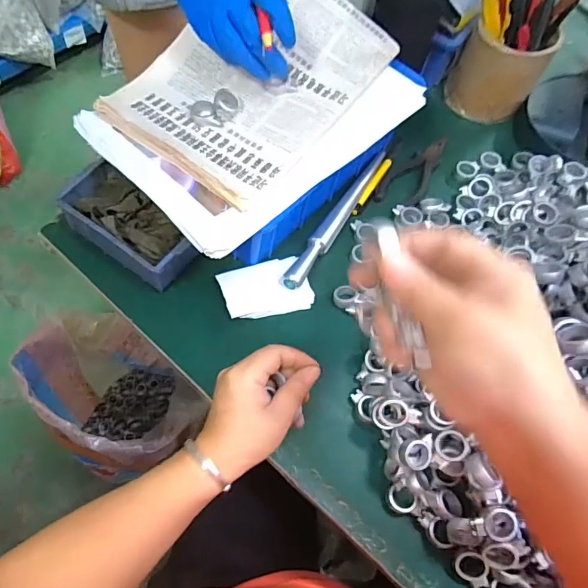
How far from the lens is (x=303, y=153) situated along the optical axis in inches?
17.72

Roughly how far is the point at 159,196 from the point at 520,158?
0.462m

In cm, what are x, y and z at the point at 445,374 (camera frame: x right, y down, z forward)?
(7.4, 4.3, 23.0)

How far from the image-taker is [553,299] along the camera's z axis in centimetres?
41.0

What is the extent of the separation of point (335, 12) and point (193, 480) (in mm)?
497

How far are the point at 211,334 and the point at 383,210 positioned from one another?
254mm

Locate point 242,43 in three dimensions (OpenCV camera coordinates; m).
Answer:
(-0.053, -0.224, 0.424)

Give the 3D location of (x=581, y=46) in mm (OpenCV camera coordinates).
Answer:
(431, -372, 808)

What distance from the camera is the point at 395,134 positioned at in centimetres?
61.4

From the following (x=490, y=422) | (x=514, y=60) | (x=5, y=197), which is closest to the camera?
(x=490, y=422)

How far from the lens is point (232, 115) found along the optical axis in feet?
1.514

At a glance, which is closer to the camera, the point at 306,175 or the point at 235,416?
the point at 235,416

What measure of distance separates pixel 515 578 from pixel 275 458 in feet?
0.693

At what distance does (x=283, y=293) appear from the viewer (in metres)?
0.468

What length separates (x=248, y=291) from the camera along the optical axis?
1.513 feet

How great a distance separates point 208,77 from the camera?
0.487 metres

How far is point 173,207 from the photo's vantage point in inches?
15.53

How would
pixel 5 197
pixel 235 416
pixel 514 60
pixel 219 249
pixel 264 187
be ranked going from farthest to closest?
pixel 5 197 > pixel 514 60 > pixel 264 187 > pixel 219 249 > pixel 235 416

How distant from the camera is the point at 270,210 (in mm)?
417

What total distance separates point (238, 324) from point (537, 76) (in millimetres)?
478

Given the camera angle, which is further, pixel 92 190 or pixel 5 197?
pixel 5 197

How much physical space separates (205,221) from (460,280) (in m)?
0.233

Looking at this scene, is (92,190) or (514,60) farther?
(514,60)
